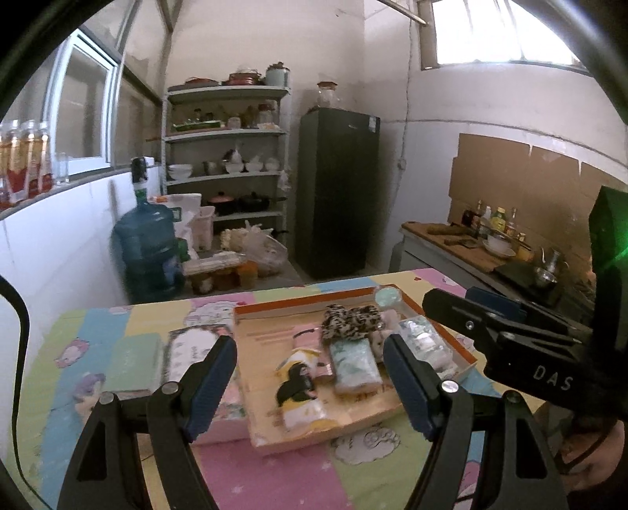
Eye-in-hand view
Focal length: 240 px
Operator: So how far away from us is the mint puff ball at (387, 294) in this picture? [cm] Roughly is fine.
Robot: 38 centimeters
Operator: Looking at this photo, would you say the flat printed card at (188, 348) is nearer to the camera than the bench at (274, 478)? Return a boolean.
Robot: False
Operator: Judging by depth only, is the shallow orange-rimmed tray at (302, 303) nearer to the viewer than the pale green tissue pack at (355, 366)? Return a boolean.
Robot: False
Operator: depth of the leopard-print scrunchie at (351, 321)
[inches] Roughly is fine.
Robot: 12 inches
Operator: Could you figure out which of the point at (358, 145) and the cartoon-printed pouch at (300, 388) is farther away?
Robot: The point at (358, 145)
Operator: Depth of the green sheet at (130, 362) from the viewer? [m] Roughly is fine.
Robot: 0.19 meters
